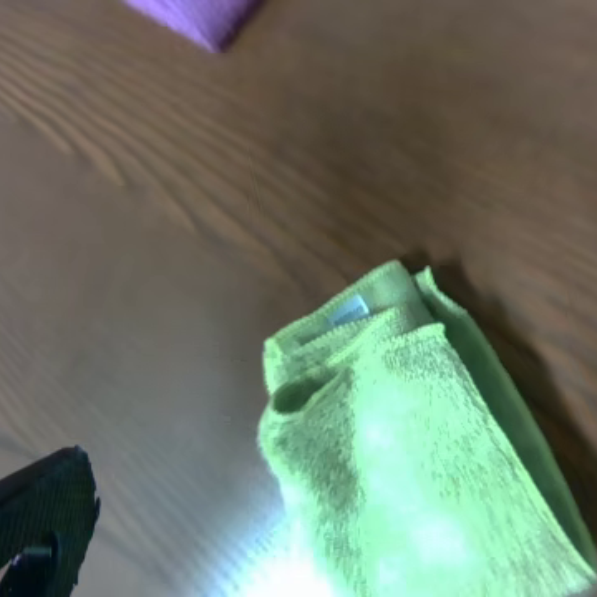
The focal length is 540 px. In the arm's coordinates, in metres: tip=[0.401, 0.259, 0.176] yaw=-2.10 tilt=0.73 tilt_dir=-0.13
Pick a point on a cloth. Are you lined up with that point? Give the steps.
Cloth: at (428, 499)
Spot straight below the gripper: (458, 456)
Gap right in the picture ≈ -0.014 m
Gap up in the picture ≈ -0.018 m
Picture right, in the arm's axes = (cos(yaw), sin(yaw)) = (cos(-2.10), sin(-2.10)) = (-0.505, -0.863)
Picture up, in the arm's axes = (-sin(yaw), cos(yaw)) = (0.863, -0.505)
Move = gap right * picture right + gap up * picture up = -0.014 * (-0.505, -0.863) + (-0.018) * (0.863, -0.505) = (-0.008, 0.021) m
Target = tip + move = (0.401, 0.259) + (-0.008, 0.021) = (0.393, 0.280) m
Distance to move = sqrt((-0.008)^2 + 0.021^2) = 0.022 m
Lined up (within 0.02 m)? 0.022 >= 0.02, so no
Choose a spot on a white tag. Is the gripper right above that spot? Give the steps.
White tag: at (350, 309)
Spot straight below the gripper: (458, 456)
Gap right in the picture ≈ -0.054 m
Gap up in the picture ≈ 0.069 m
Picture right, in the arm's axes = (cos(yaw), sin(yaw)) = (cos(-2.10), sin(-2.10)) = (-0.505, -0.863)
Picture up, in the arm's axes = (-sin(yaw), cos(yaw)) = (0.863, -0.505)
Move = gap right * picture right + gap up * picture up = -0.054 * (-0.505, -0.863) + 0.069 * (0.863, -0.505) = (0.087, 0.012) m
Target = tip + move = (0.401, 0.259) + (0.087, 0.012) = (0.488, 0.271) m
Distance to move = sqrt(0.087^2 + 0.012^2) = 0.088 m
Lined up (within 0.02 m)? 0.088 >= 0.02, so no
